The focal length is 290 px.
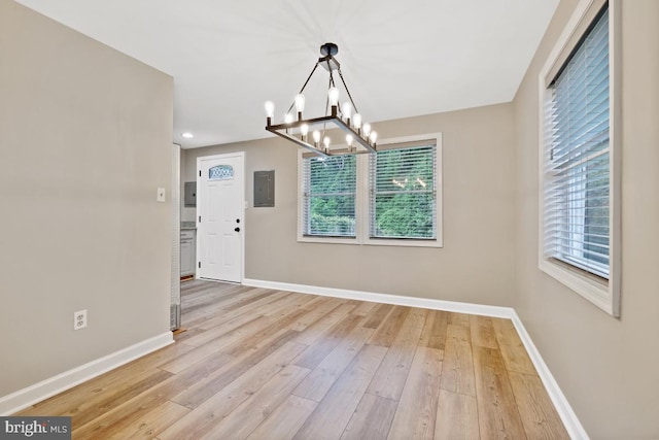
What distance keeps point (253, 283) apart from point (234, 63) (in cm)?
332

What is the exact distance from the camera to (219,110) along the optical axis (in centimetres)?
359

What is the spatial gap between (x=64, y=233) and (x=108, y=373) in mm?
1042

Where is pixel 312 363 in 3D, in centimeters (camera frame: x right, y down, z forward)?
(-13, 111, 227)

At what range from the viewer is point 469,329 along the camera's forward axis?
2.96 m

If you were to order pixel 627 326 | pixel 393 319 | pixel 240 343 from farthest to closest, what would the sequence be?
pixel 393 319
pixel 240 343
pixel 627 326

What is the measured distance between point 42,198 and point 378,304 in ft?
11.0

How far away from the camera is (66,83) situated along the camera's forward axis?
6.46 feet

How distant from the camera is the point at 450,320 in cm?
319

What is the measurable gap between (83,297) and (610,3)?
10.8ft

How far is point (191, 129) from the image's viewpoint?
4328 mm

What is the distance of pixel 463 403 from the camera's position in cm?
178

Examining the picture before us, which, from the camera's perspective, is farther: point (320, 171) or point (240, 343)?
point (320, 171)

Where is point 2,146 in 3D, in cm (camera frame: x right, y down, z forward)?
(-188, -42, 169)

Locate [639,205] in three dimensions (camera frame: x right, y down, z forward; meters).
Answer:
(1.06, -0.05, 1.00)

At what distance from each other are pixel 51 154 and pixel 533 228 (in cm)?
353

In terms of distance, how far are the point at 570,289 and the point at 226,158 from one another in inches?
194

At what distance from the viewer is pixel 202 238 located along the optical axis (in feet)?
17.6

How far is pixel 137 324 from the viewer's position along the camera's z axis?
2400 millimetres

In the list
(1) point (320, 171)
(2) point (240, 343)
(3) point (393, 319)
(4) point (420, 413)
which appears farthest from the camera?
(1) point (320, 171)

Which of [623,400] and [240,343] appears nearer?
[623,400]

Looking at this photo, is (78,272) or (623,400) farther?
(78,272)
